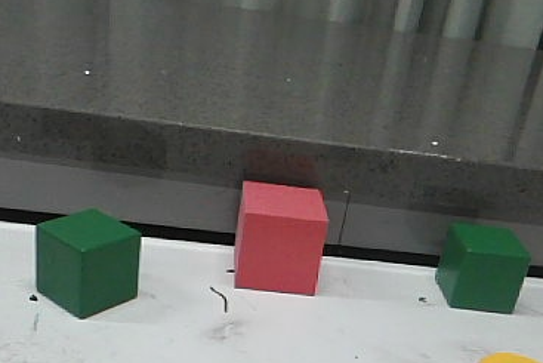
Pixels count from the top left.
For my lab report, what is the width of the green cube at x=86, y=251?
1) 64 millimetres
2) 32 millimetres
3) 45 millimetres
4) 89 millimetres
1
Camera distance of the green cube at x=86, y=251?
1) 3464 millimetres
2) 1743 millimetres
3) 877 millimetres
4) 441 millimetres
4
